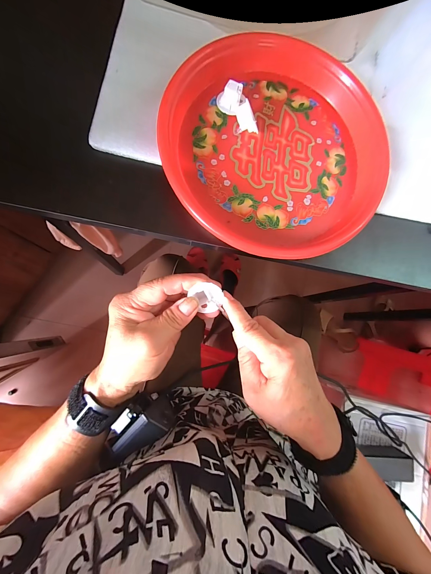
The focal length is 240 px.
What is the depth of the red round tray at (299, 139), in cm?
25.7
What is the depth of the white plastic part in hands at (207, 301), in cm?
22.6
